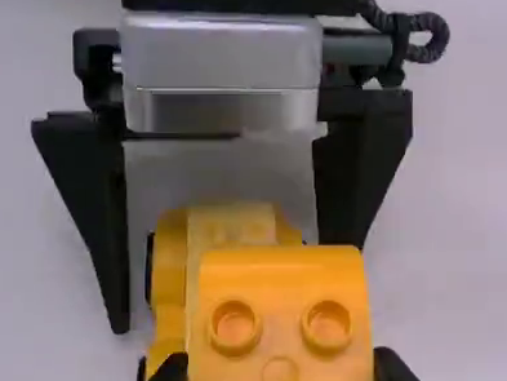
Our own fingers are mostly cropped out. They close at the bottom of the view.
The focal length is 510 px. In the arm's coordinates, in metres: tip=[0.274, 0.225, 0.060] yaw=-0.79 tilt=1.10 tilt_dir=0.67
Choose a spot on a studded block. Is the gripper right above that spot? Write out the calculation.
Studded block: at (281, 376)
Where the gripper would land: (286, 380)
Gap right in the image ≈ -0.002 m
Gap up in the image ≈ -0.002 m
Image right, in the arm's axes = (cos(yaw), sin(yaw)) = (cos(-0.79), sin(-0.79)) = (0.704, -0.710)
Image up, in the arm's axes = (-sin(yaw), cos(yaw)) = (0.710, 0.704)
Move = gap right × image right + gap up × image up = -0.002 × (0.704, -0.710) + (-0.002) × (0.710, 0.704) = (-0.003, 0.000) m
Goal = tip + move = (0.274, 0.225) + (-0.003, 0.000) = (0.271, 0.225) m
Length of the move = √((-0.003)² + 0.000²) = 0.003 m
Lined up (within 0.02 m)? 0.003 < 0.02, so yes
